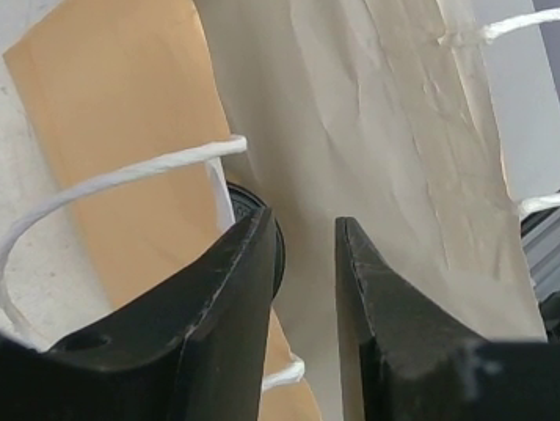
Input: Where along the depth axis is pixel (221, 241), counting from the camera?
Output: 12.2 centimetres from the camera.
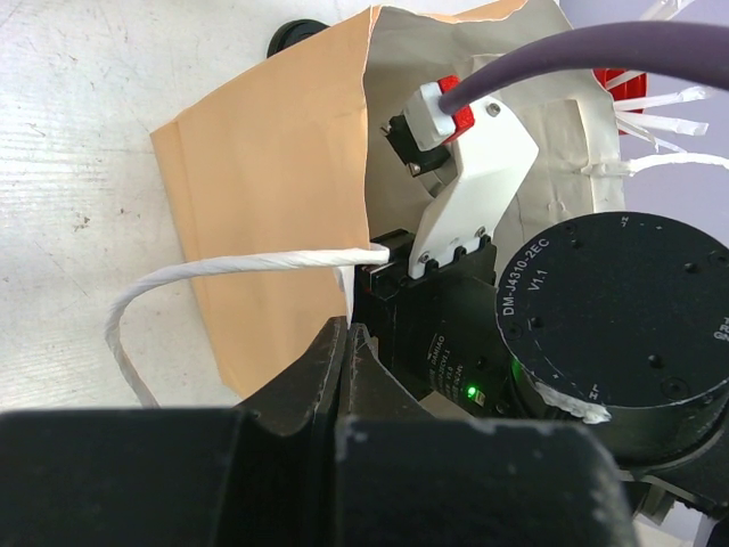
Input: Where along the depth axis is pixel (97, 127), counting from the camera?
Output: 30.3 centimetres from the camera.
